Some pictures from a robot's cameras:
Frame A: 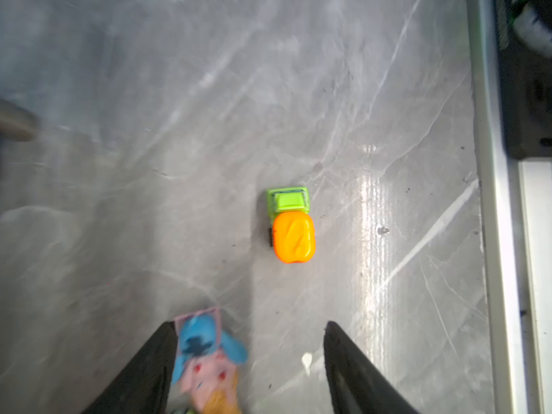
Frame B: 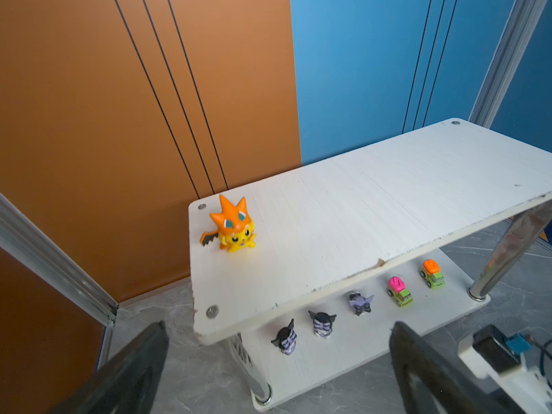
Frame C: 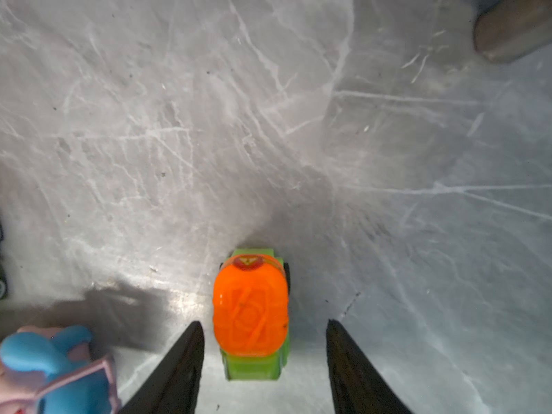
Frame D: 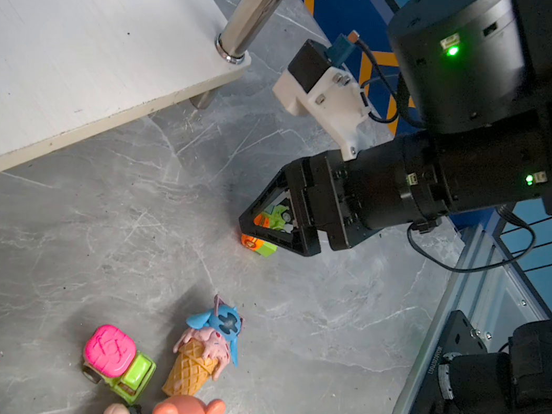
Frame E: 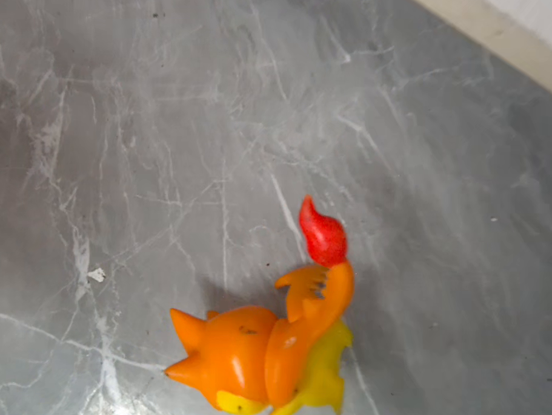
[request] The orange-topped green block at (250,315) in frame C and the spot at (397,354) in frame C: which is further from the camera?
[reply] the spot at (397,354) in frame C
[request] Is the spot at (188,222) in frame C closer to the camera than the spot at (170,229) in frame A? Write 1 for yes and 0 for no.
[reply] 1
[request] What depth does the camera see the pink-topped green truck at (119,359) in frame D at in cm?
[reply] 19.6 centimeters
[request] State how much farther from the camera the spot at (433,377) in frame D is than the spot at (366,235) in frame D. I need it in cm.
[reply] 15.1 centimeters
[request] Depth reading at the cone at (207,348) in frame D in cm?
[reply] 23.5 centimeters
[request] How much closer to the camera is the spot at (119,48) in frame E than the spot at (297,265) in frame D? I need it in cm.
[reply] 14.9 centimeters
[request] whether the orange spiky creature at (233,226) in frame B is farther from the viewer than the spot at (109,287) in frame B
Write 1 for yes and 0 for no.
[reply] 0
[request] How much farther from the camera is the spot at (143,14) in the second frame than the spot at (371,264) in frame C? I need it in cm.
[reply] 24.5 centimeters
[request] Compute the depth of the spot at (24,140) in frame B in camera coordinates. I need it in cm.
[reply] 39.6 centimeters
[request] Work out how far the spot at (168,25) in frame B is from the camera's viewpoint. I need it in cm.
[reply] 37.3 centimeters
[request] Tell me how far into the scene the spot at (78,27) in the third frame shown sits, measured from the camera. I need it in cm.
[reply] 9.5 centimeters
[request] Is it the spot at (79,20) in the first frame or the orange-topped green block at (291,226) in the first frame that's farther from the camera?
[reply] the spot at (79,20) in the first frame
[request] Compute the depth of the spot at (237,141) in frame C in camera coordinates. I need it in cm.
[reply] 10.4 centimeters
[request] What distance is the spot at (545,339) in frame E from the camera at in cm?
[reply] 16.3 centimeters
